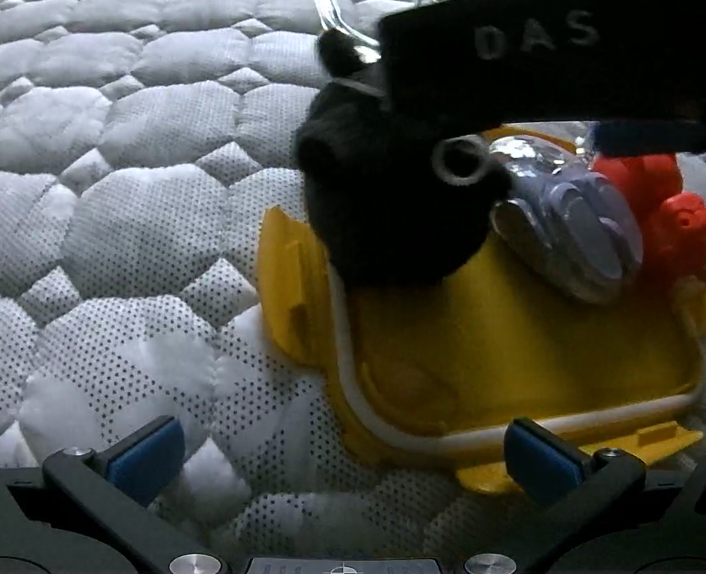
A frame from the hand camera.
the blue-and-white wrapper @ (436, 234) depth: not in the image
the point at (9, 535) range from camera: 5.6 cm
quilted bed cover position in the image: (40, 158)
more distant of the point at (681, 254) / the point at (401, 503): the point at (681, 254)
